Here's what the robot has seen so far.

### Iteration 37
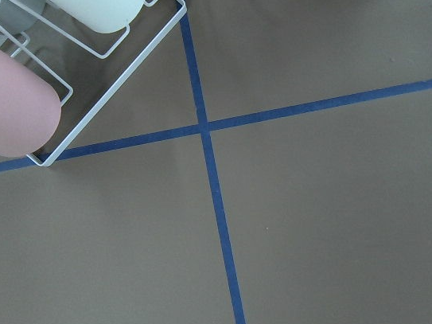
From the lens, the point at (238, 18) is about 39.5 cm away.

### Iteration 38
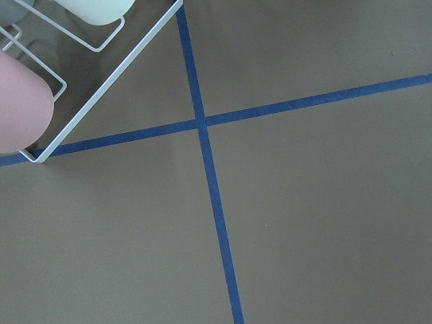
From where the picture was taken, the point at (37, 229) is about 38.5 cm away.
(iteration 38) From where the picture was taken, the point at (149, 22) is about 38.9 cm away.
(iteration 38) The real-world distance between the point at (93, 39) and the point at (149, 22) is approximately 6.2 cm.
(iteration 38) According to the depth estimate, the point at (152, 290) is 37.6 cm from the camera.
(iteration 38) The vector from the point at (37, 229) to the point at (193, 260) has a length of 16.4 cm.
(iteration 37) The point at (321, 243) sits 37.7 cm from the camera.
